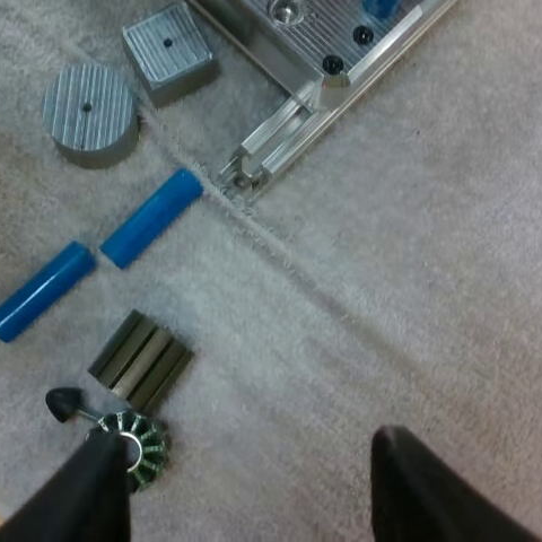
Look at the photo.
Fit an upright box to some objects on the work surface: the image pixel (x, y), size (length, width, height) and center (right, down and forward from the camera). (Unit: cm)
1. ribbed metal block: [88, 111]; [5.1, 4.8, 2.8]; [-9.8, -8.3, 37.4] cm

